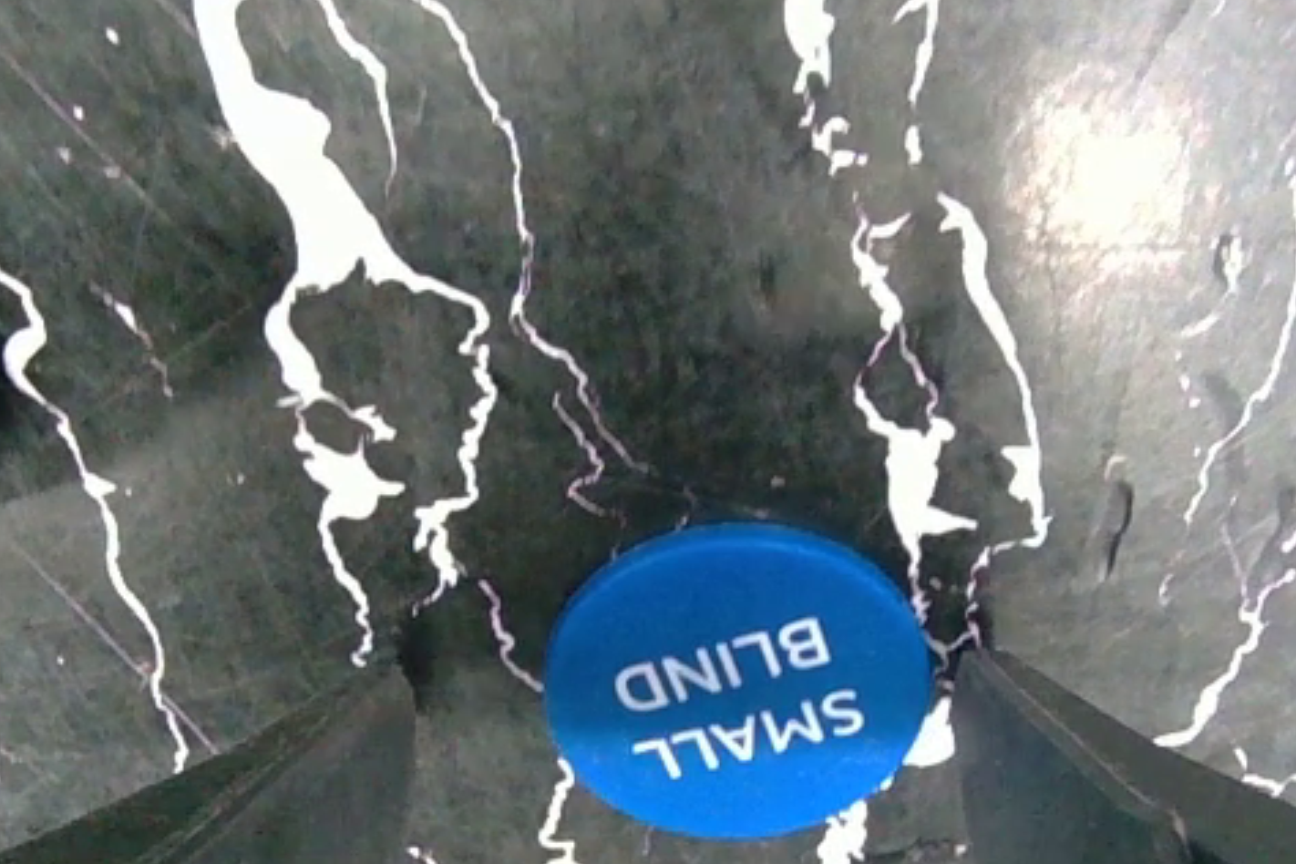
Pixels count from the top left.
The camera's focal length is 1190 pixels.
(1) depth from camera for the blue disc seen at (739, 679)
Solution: 14.4 cm.
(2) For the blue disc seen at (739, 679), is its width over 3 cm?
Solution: Yes.
